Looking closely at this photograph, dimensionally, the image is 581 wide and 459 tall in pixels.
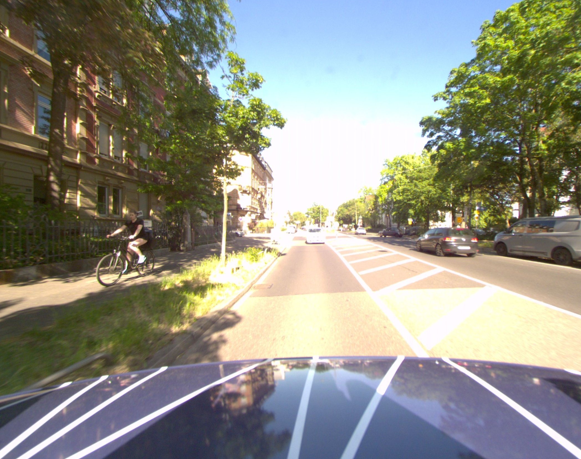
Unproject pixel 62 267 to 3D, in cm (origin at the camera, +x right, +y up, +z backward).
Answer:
(-592, -101, -729)

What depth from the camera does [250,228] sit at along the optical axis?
48.9 metres

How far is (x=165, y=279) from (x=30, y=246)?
3954 mm

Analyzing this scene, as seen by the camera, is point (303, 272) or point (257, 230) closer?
point (303, 272)

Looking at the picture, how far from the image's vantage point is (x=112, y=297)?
5704mm

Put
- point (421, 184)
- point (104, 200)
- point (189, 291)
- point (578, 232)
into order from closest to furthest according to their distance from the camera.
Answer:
point (189, 291), point (578, 232), point (104, 200), point (421, 184)

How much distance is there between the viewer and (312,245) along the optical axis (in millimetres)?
21445

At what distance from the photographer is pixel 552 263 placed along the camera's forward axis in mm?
9382

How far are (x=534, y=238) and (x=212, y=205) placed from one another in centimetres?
1760

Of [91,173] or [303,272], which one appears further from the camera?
[91,173]

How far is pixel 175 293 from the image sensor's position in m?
5.83

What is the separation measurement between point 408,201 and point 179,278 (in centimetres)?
3734

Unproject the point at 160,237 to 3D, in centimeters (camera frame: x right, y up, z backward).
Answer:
(-545, -33, -1138)

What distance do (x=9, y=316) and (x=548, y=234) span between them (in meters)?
16.3

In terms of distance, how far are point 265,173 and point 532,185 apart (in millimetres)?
52966

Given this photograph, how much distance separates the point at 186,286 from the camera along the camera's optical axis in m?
6.50

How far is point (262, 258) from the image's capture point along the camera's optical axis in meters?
11.3

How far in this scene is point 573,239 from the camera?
861 cm

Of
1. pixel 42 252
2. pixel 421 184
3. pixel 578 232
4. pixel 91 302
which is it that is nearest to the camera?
pixel 91 302

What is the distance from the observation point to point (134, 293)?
19.7ft

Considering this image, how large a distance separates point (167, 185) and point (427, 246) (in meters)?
18.7

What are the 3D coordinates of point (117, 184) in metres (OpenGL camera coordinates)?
(-10.38, 2.71, -16.56)

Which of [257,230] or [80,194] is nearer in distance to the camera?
[80,194]
